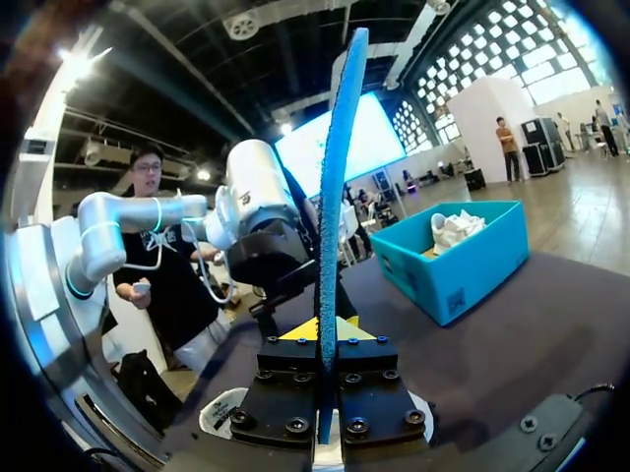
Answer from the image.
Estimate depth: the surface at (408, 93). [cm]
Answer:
584.1 centimeters
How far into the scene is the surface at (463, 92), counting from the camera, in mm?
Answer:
3621 millimeters
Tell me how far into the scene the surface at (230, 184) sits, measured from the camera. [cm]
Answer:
30.8 centimeters
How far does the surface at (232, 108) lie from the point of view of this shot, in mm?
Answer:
4356 millimeters
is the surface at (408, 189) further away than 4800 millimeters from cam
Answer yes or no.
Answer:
yes
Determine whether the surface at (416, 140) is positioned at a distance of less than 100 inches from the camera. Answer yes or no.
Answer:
no
